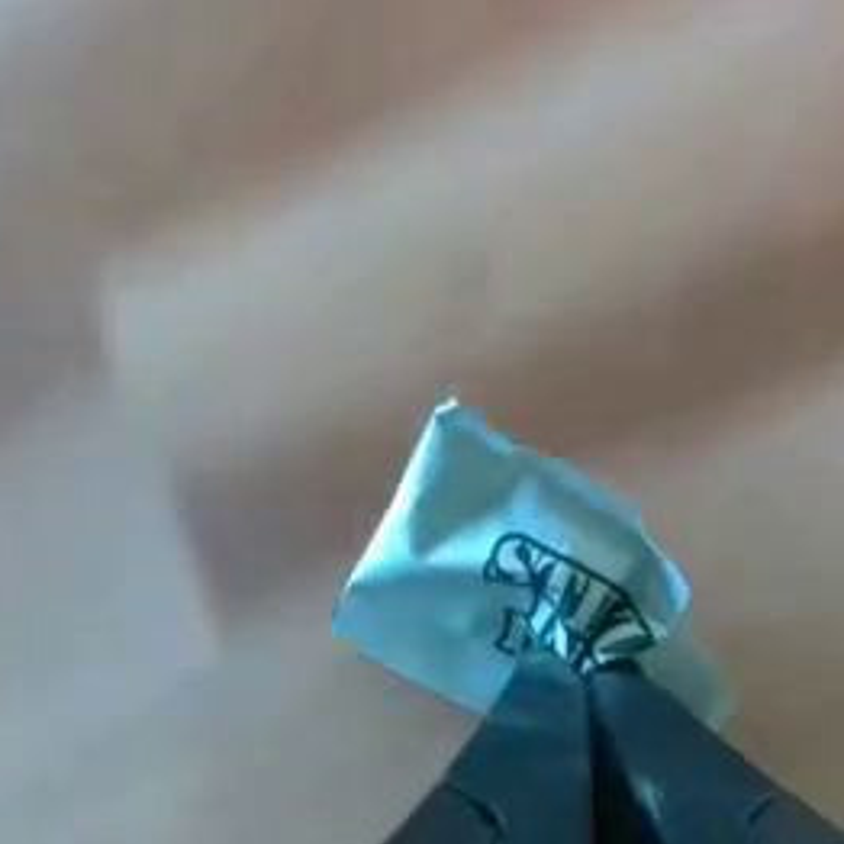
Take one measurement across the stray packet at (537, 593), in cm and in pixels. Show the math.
Physical span ~ 4.0 cm
Edge pixels: (384, 516), (720, 687)
Span in pixels = sqrt((720 - 384)**2 + (687 - 516)**2) = 377 px
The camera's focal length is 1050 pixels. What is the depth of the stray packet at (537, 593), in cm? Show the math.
Distance = focal length * physical span / span in pixels = 1050 * 4.0 / 377 = 11.1 cm
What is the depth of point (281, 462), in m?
0.120
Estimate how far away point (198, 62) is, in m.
0.121
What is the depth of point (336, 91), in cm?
11.9
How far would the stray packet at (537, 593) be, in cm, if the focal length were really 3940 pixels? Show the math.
Distance = focal length * physical span / span in pixels = 3940 * 4.0 / 377 = 41.8 cm
